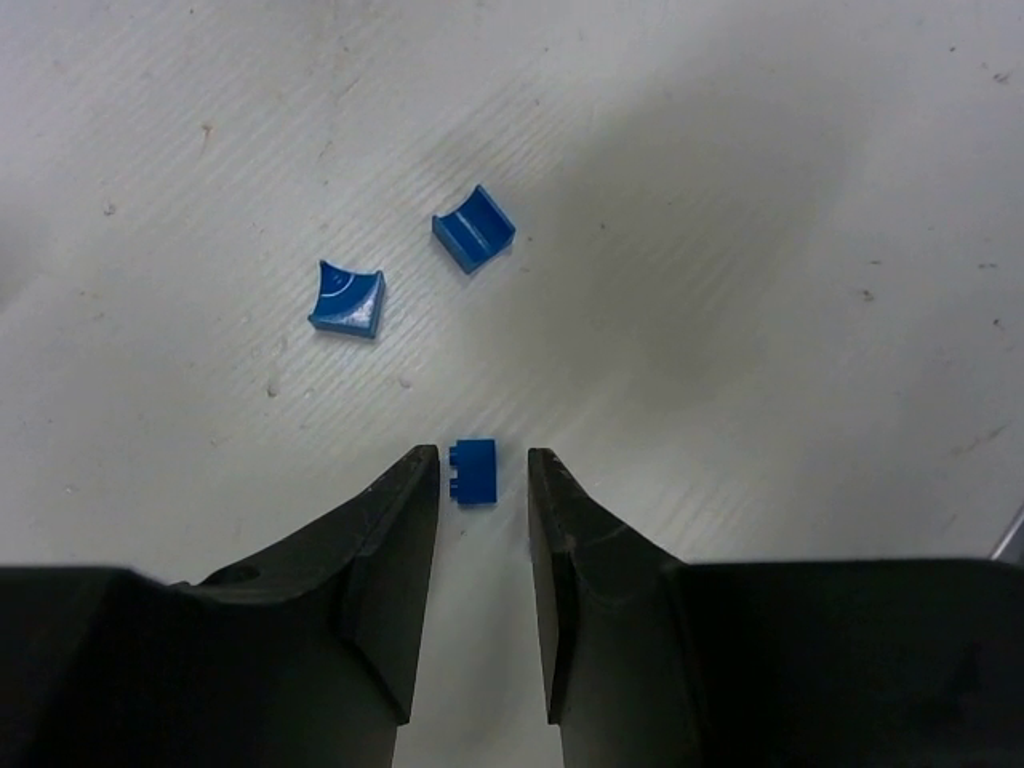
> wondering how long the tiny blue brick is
1.7 cm
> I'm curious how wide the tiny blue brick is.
1.1 cm
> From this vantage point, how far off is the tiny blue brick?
15.6 cm
